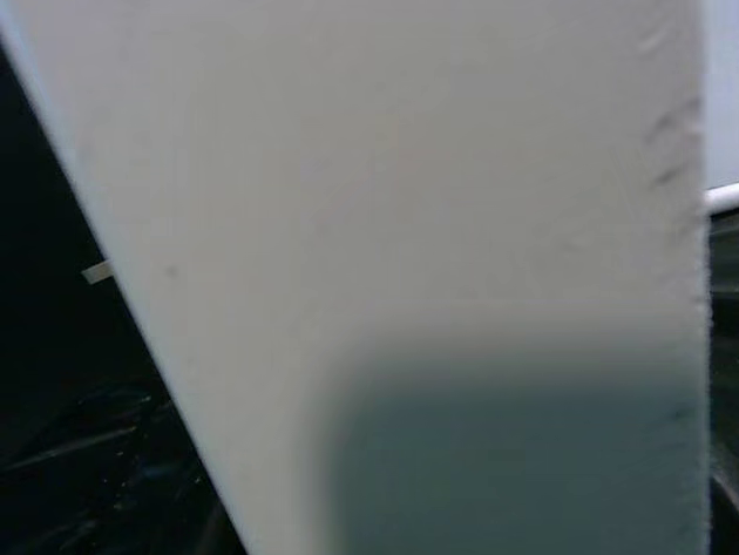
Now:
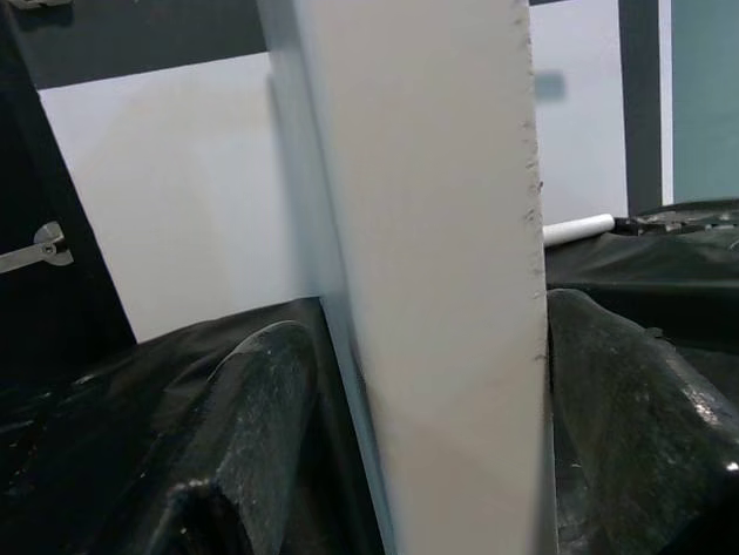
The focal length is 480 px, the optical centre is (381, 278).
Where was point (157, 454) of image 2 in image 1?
on the gripper
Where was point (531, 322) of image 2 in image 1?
moved
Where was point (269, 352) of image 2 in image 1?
on the gripper
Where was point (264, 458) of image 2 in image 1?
on the gripper
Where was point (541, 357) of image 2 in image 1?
moved
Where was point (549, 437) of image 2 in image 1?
on the gripper
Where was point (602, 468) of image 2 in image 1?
on the gripper
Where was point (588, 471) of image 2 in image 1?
on the gripper
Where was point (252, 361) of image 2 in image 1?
on the gripper
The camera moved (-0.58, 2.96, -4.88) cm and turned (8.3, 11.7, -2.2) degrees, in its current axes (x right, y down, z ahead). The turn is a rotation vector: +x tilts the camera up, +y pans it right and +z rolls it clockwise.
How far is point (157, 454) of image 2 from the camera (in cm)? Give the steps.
In image 1: it moves with the camera, so can't triangulate
Depth ≈ 6.2 cm
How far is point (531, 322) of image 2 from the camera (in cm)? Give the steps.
In image 1: it moved, so can't triangulate
Depth ≈ 8.7 cm
